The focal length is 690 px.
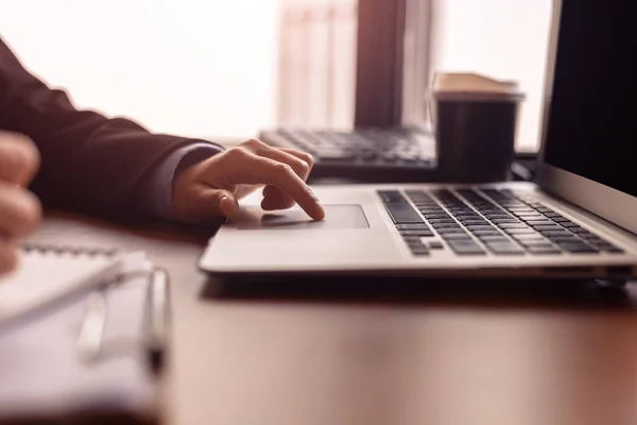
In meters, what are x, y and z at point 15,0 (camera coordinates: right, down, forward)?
(-0.80, -0.56, 1.80)

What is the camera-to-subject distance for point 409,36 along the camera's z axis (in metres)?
1.55

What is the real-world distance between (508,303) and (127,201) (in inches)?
16.7

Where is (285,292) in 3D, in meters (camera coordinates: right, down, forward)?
(-0.02, 0.06, 0.48)

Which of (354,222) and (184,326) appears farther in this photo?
(354,222)

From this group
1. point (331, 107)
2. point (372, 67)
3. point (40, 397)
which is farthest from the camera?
point (331, 107)

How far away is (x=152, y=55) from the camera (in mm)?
1812

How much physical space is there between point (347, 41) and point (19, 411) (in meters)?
1.58

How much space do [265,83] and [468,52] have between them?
60 centimetres

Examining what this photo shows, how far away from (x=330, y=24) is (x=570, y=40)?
109 cm

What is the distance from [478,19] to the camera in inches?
66.4

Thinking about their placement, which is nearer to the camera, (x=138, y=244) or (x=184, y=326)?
(x=184, y=326)

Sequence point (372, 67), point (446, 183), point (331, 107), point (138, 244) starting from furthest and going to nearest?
point (331, 107) → point (372, 67) → point (446, 183) → point (138, 244)

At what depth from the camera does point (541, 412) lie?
31cm

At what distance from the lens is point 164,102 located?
1844 millimetres

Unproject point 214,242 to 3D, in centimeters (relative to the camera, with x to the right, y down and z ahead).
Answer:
(-8, 2, 55)

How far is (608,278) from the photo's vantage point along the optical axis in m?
0.49

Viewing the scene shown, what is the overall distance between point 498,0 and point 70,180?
47.9 inches

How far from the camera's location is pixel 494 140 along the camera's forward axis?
917 millimetres

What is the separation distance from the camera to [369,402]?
32 cm

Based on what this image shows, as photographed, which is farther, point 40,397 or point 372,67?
point 372,67

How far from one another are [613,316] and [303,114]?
1661 mm

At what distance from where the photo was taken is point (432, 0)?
1.64 m
